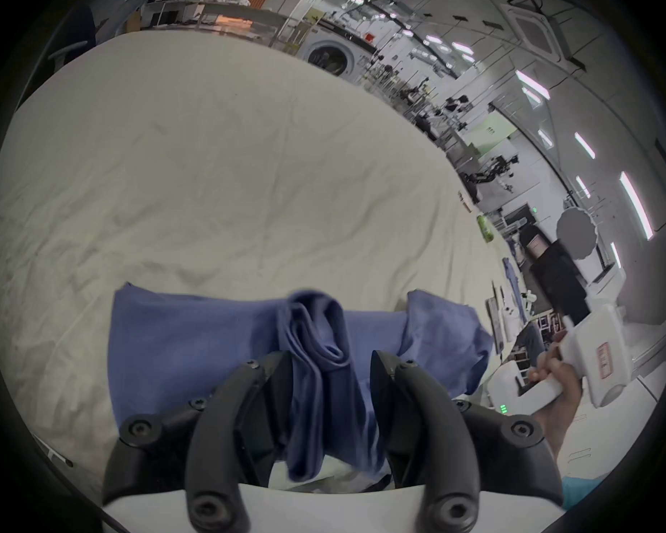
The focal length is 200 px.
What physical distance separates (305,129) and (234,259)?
26.8 centimetres

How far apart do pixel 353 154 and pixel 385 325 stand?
308 mm

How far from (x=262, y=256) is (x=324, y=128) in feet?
0.968

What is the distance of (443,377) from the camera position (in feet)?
0.700

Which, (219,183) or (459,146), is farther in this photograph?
(459,146)

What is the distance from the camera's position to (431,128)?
3.611 meters

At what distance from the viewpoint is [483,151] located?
353.2cm

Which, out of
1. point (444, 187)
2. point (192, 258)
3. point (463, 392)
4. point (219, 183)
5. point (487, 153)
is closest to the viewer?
point (192, 258)

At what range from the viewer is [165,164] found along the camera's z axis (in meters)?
0.150

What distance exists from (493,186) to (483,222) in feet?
14.255

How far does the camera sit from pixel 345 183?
0.968ft

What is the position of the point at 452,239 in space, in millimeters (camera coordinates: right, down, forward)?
(299, -67, 455)

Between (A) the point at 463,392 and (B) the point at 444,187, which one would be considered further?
(B) the point at 444,187

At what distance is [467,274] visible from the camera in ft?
1.460

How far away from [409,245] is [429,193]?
0.266 meters

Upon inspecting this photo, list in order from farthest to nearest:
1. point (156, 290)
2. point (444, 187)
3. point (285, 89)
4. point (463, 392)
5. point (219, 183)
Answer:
1. point (444, 187)
2. point (285, 89)
3. point (463, 392)
4. point (219, 183)
5. point (156, 290)

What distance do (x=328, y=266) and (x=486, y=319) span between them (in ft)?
1.584

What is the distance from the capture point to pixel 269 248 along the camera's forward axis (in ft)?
0.628

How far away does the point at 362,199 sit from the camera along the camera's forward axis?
303 millimetres

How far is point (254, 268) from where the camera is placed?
0.177 m

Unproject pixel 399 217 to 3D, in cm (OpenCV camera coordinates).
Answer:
(11.8, -8.7, 34.5)

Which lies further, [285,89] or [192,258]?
[285,89]

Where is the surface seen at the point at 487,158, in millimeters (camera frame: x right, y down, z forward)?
(3730, -2604, 3540)
